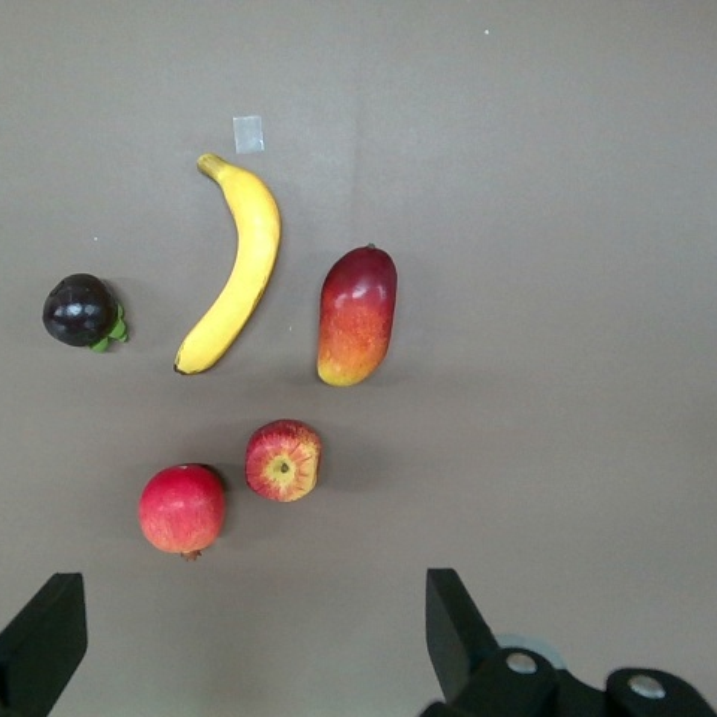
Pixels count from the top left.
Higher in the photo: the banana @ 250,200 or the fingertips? The banana @ 250,200 is higher in the photo.
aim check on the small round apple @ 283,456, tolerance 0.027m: no
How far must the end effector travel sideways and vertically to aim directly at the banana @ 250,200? The sideways and vertical offset from the gripper's axis to the banana @ 250,200 is 0.028m left and 0.170m up.
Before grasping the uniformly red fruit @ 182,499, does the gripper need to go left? yes
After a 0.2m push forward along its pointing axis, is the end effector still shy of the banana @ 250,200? yes
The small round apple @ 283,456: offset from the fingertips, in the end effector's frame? Using the gripper's own axes, the move from the fingertips to the small round apple @ 283,456 is 0.001m left, 0.045m down and 0.329m forward.
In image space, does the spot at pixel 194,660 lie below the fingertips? Yes.
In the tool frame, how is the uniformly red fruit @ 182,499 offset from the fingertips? In gripper coordinates, the offset from the fingertips to the uniformly red fruit @ 182,499 is 0.088m left, 0.084m down and 0.330m forward.
